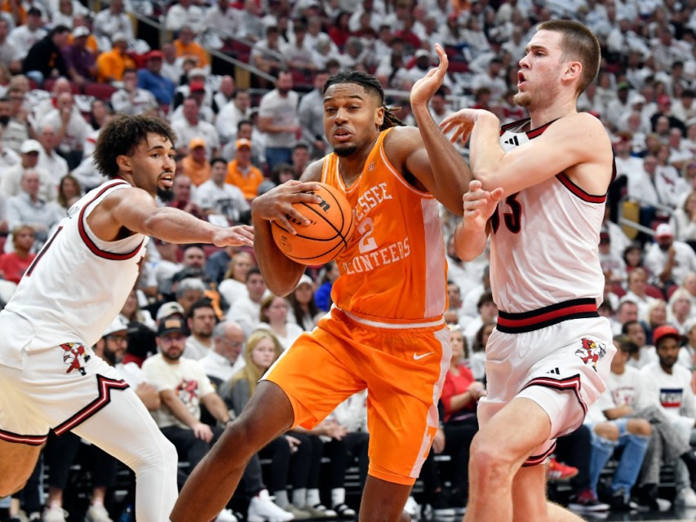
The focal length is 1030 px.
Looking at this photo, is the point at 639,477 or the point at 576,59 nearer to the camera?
the point at 576,59

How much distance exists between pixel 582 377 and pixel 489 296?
20.6ft

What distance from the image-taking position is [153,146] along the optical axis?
5.45m

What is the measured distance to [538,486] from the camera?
4.57 meters

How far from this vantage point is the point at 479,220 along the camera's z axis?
4196mm

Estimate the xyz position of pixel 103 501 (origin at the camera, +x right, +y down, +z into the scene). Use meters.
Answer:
(-1.87, 1.84, 7.85)

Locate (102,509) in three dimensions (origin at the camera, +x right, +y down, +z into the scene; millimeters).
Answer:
(-1845, 1866, 7721)

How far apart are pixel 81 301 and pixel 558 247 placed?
2379mm

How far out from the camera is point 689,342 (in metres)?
11.2

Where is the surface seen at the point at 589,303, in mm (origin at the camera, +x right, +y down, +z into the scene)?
(1038, 184, 4405)

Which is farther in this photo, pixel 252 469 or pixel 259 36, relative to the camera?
pixel 259 36

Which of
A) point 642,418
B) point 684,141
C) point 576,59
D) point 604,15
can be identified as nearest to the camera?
point 576,59

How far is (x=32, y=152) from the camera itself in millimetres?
11292

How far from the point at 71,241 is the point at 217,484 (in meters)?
1.47

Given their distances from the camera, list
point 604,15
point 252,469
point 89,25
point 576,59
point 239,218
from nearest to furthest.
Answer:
point 576,59 → point 252,469 → point 239,218 → point 89,25 → point 604,15

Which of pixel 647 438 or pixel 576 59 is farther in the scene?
pixel 647 438

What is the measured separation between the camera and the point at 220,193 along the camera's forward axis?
12.4 meters

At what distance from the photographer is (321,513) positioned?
8478mm

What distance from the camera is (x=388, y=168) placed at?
4815 millimetres

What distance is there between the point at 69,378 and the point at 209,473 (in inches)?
35.2

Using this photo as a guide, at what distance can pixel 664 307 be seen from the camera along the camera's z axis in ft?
38.6

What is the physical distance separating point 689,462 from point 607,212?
21.3ft

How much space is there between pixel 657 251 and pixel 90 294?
35.5 ft
